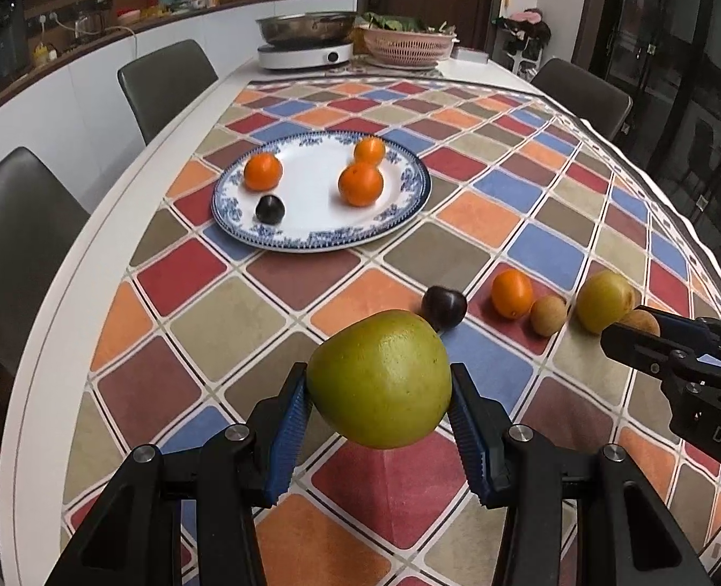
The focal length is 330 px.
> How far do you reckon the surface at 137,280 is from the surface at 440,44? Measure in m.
0.762 metres
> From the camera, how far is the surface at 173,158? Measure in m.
0.380 metres
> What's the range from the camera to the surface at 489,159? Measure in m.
0.366 metres
